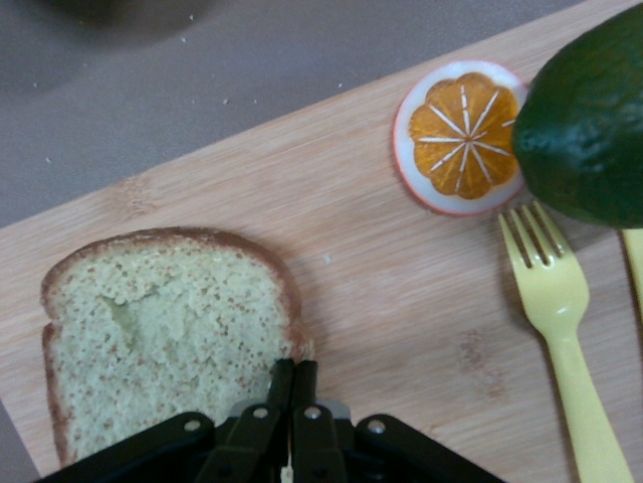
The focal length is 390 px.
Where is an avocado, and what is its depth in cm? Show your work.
Location: (577, 138)
Edge pixels: (577, 38), (577, 218)
Size in pixels = 218 − 38 = 180 px
Real size ≈ 5.4 cm
Depth = focal length × real size ÷ size in pixels = 390 × 5.4 ÷ 180 = 11.7 cm
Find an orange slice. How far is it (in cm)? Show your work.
Location: (454, 121)
Edge pixels: (456, 213), (462, 61)
Size in pixels = √((462 − 456)² + (213 − 61)²) = 152 px
Real size ≈ 5.8 cm
Depth = focal length × real size ÷ size in pixels = 390 × 5.8 ÷ 152 = 14.9 cm
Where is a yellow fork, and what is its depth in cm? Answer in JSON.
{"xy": [550, 279], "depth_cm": 15.4}
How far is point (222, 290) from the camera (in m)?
0.152
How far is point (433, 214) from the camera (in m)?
0.159
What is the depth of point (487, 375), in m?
0.169
